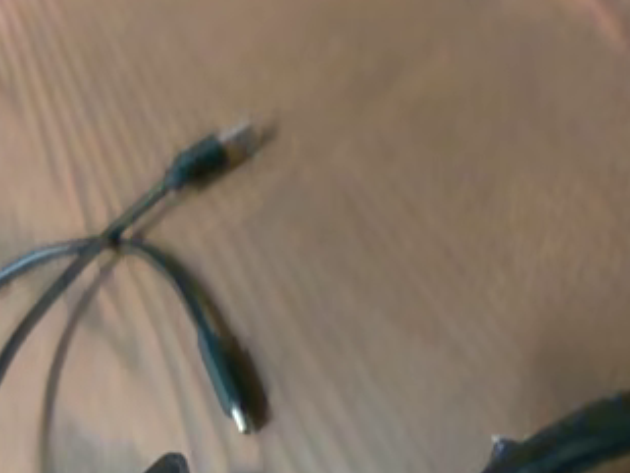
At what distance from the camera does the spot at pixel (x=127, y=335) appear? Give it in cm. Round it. Looks like 22cm.
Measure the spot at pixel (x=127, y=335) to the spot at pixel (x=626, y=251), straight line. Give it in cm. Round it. I get 16cm.
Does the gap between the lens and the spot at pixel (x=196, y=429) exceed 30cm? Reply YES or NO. NO
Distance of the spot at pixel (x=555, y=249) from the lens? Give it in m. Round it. Close to 0.19m.
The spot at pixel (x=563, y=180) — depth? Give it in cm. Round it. Estimated at 19cm.
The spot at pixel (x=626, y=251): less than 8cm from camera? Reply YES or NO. NO
